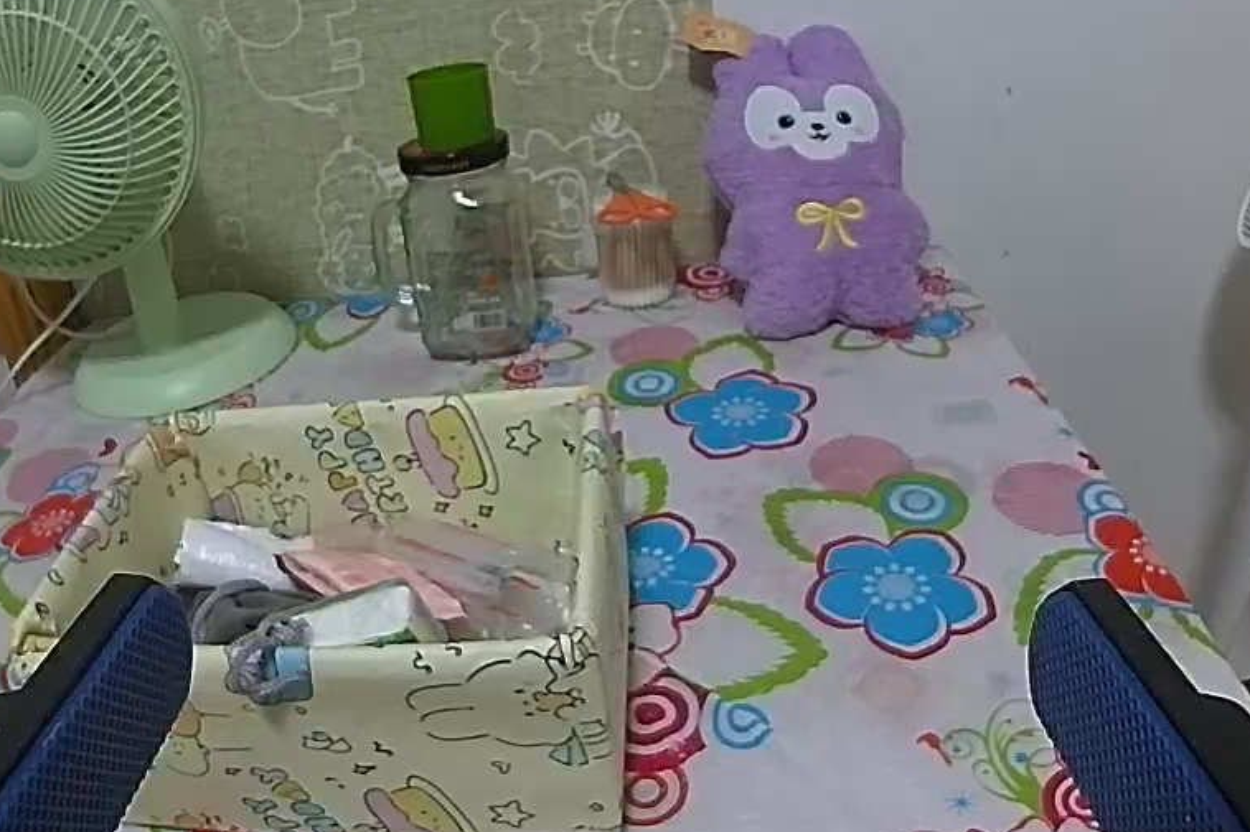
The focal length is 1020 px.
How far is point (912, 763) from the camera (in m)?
0.323
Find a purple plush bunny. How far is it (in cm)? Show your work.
Pixel: (802, 139)
Edges: (720, 197), (901, 168)
Apparent span = √((901 - 720)² + (197 - 168)²) = 183 px
True span ≈ 12.3 cm
Distance from the camera = focal length · true span / apparent span = 1020 · 12.3 / 183 = 68.6 cm
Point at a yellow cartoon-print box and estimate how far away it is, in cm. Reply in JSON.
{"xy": [472, 740], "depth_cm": 28.1}
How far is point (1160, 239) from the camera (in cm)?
78.2
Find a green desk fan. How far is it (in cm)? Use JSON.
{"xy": [33, 71], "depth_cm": 50.2}
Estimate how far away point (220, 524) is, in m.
0.407
